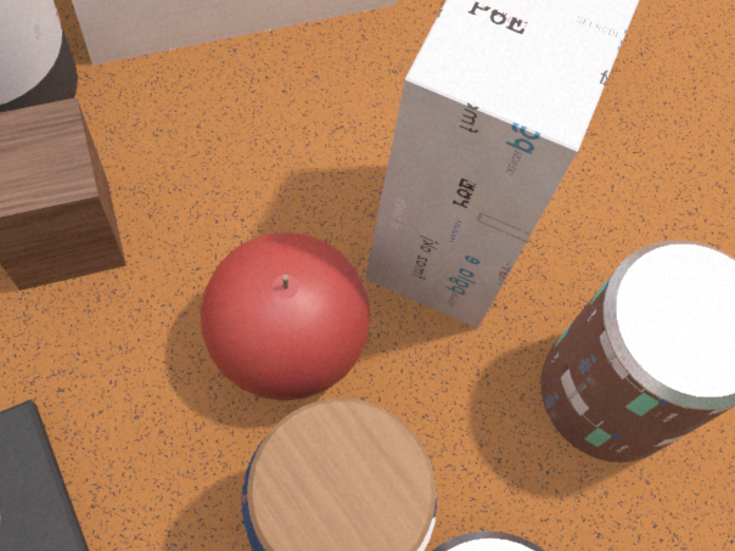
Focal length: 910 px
the block at pixel (x=40, y=194) camera distance: 40.4 cm.
the jar at pixel (x=338, y=492) depth from viewpoint: 34.1 cm.
distance from camera to the box at pixel (x=489, y=136): 32.8 cm.
line length the spot at (x=427, y=136) to the can at pixel (x=660, y=352): 12.6 cm.
